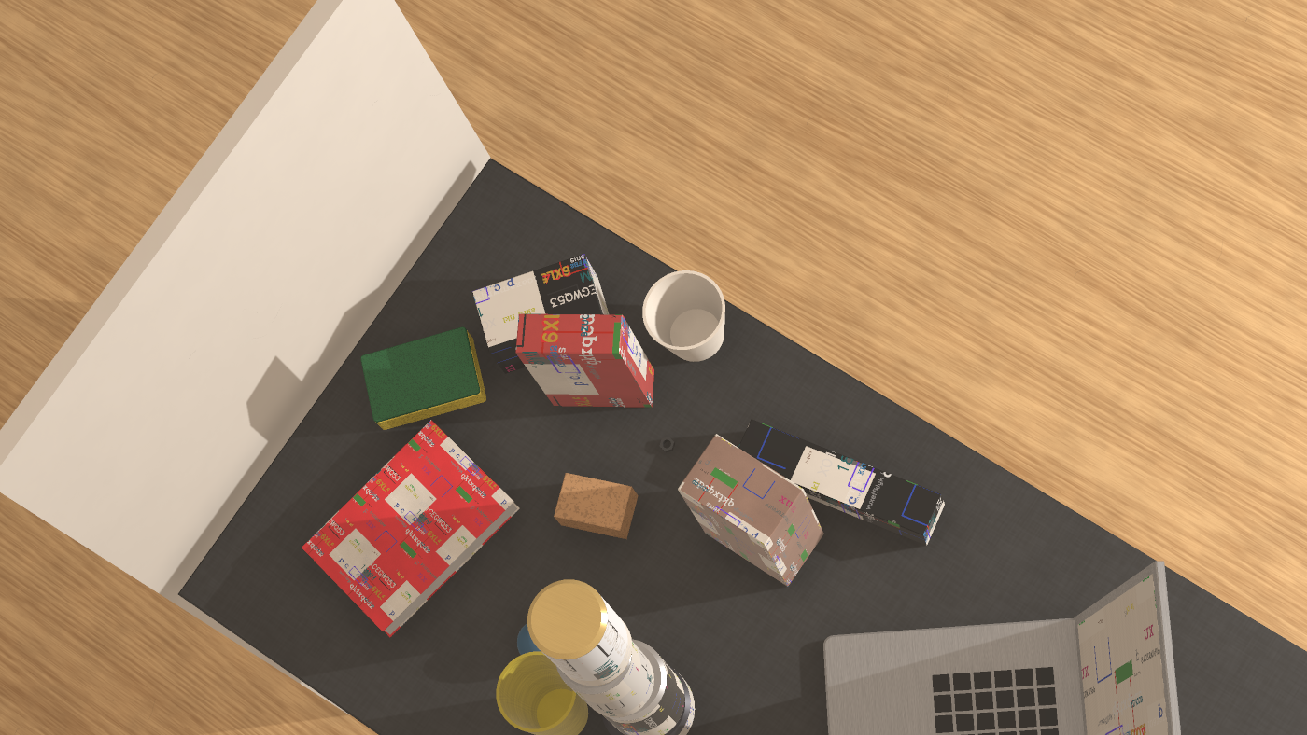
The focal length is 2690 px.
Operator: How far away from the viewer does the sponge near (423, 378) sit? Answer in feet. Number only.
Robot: 8.6
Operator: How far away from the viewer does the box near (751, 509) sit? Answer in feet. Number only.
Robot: 7.9
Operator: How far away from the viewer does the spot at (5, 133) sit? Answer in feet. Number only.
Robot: 11.9
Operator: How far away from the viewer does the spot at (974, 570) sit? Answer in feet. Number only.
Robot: 8.3
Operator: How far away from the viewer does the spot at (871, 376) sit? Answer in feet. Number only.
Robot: 10.9
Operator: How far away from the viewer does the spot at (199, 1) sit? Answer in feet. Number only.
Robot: 11.9
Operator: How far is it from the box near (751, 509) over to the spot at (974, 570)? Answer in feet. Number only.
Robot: 0.8
